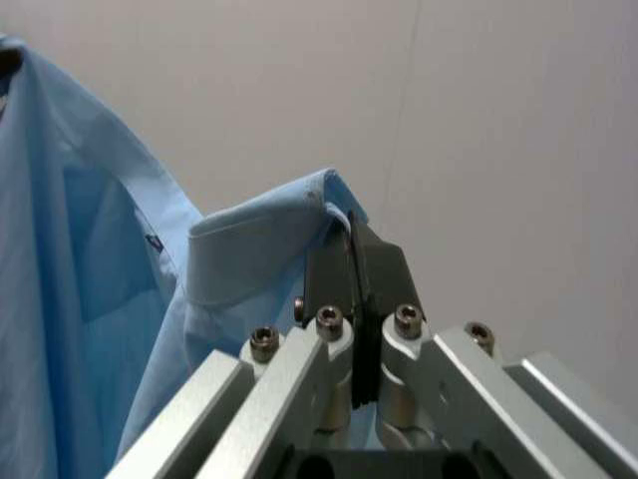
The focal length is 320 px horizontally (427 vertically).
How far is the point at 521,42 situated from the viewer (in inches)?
21.57

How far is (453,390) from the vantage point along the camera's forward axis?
7.1cm

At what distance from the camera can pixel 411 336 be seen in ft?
0.287

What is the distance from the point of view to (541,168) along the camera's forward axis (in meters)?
0.556

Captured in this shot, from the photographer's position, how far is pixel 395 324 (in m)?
0.089

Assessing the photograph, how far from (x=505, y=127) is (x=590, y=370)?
34.4cm

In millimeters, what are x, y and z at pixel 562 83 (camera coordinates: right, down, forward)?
(404, -195, 525)

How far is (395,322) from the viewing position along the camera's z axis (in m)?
0.089

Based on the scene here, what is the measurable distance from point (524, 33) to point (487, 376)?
2.109 feet

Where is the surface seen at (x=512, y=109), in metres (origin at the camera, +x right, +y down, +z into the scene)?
(0.348, -0.176, 0.567)

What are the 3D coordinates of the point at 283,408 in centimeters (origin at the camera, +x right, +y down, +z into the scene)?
(-0.6, 2.4, 6.2)

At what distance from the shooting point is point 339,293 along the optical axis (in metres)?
0.101

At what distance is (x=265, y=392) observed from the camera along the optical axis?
2.59 inches

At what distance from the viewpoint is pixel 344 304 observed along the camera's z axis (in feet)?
0.320
